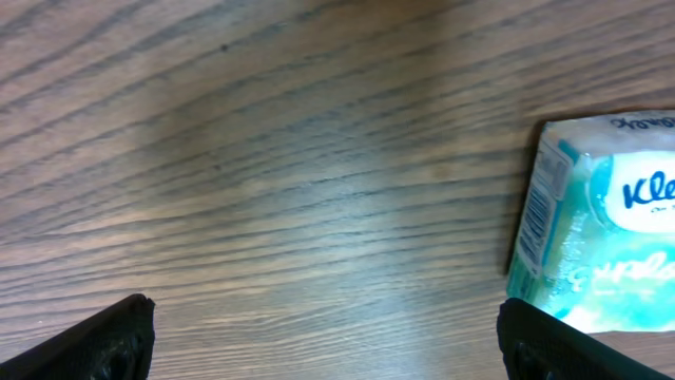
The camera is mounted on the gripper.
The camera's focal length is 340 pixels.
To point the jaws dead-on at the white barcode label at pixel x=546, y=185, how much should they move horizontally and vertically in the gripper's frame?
right by 6.5 cm, then up by 2.9 cm
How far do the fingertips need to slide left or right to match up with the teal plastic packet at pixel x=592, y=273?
right by 7.9 cm
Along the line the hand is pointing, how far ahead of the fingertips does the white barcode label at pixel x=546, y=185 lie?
2.3 cm
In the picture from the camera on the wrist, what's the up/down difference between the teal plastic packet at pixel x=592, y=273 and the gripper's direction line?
up by 0.5 cm
